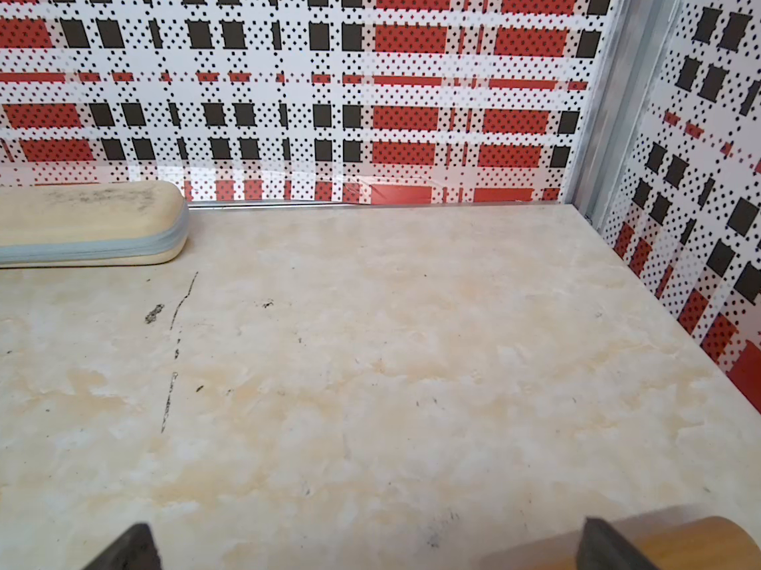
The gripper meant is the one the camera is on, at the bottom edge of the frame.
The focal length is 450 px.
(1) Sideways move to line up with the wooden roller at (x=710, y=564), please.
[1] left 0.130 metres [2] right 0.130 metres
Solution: 2
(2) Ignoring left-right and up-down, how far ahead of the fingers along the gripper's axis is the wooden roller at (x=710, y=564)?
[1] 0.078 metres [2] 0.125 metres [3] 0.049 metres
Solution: 3
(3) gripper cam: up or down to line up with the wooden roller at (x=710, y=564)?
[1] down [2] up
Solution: 1
